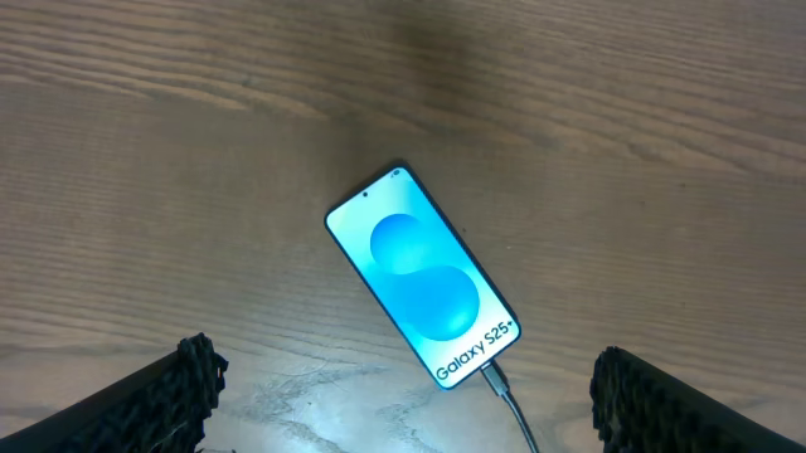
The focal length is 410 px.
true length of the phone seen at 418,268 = 157 millimetres
